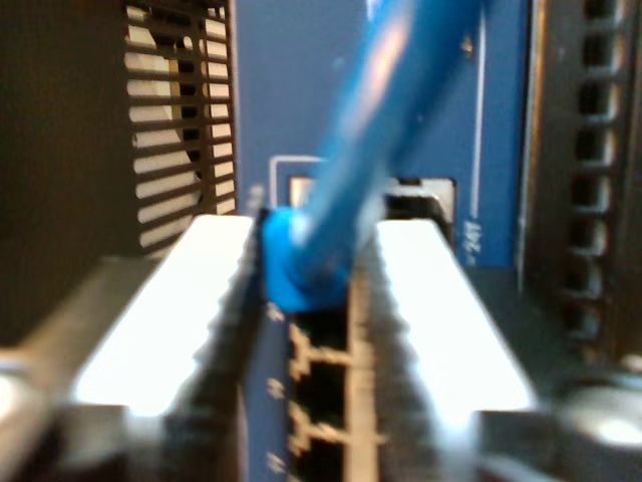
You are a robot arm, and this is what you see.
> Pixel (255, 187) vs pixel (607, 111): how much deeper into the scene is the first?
2.2 cm
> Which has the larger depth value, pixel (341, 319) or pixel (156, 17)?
Pixel (156, 17)
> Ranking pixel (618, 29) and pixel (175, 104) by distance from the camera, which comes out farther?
Pixel (175, 104)
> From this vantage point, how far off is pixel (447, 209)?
9.3 cm
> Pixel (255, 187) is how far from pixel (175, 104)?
29.7 cm
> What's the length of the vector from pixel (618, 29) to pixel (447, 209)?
3.3 cm
